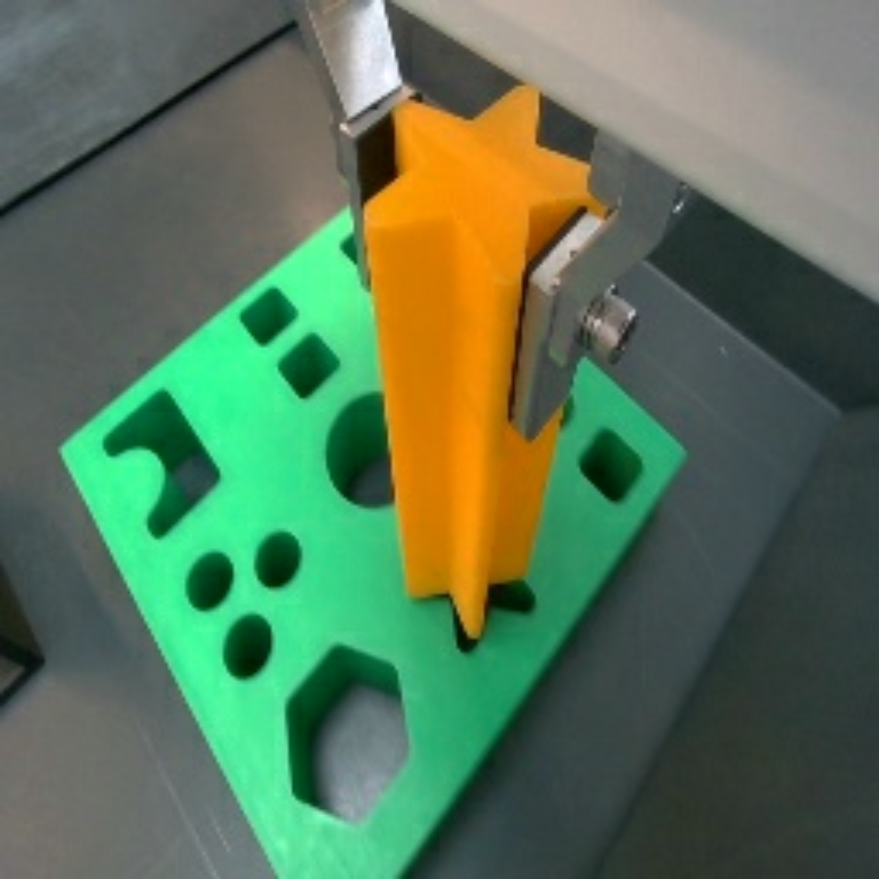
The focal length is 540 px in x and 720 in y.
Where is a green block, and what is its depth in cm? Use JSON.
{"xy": [252, 630], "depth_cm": 24.9}
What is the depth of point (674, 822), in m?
0.23
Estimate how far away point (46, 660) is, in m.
0.28
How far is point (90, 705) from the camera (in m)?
0.28
